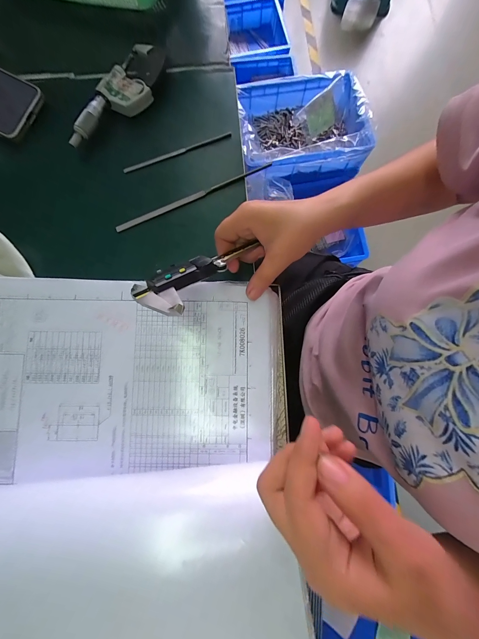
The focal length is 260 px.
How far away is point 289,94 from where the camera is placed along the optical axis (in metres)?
0.873

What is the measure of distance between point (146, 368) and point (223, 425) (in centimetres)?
9.4

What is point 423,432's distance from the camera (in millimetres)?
189

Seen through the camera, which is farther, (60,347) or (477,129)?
(60,347)

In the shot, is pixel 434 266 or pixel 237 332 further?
pixel 237 332

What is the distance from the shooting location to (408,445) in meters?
0.200

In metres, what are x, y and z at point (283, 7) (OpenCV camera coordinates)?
(0.189, -1.345, 1.141)

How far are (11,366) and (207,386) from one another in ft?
0.633

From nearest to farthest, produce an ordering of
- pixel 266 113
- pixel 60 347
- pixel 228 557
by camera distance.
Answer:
pixel 228 557, pixel 60 347, pixel 266 113

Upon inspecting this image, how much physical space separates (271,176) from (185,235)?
0.660 metres

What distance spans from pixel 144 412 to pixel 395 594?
0.711 ft

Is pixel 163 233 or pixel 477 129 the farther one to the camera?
pixel 163 233

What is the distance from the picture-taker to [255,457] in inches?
10.04

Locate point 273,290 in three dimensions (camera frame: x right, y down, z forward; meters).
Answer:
(0.037, -0.031, 0.291)

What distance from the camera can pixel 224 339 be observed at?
269 mm

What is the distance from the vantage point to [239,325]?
0.272 m

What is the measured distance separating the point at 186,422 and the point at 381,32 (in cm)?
197.7

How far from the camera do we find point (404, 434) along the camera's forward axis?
20.3cm

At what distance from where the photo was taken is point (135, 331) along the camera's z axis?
0.267 metres

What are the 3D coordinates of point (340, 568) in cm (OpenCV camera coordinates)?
(4.9, 12.0, 12.8)

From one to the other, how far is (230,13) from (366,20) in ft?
2.187

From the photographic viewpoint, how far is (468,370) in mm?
163

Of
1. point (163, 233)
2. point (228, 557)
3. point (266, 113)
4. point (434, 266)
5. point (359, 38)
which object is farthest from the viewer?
point (359, 38)
